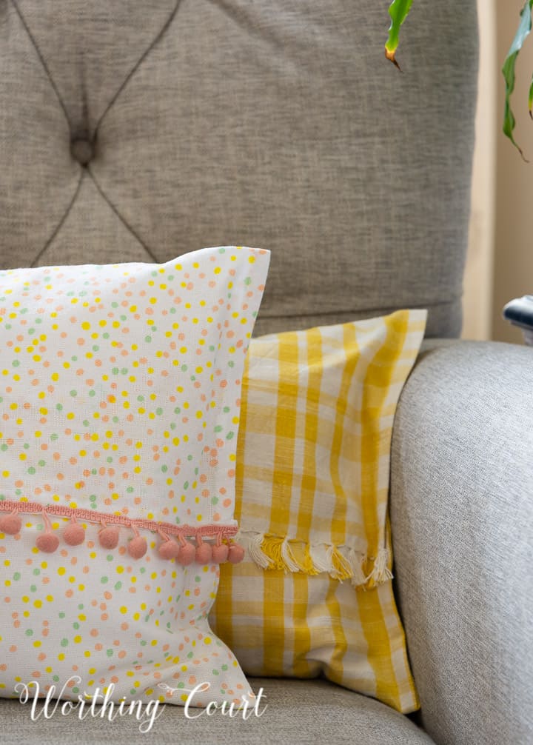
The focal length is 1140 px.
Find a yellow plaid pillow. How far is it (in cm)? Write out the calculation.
Location: (320, 507)
Edges: (312, 674), (333, 326)
Size in pixels = sqrt((333 - 312)^2 + (674 - 326)^2) = 349 px
Real size: about 38.0 cm
Depth = focal length * real size / size in pixels = 1140 * 38.0 / 349 = 124.1 cm
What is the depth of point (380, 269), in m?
1.413
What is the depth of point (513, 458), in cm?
107.4
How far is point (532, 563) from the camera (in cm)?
100.1
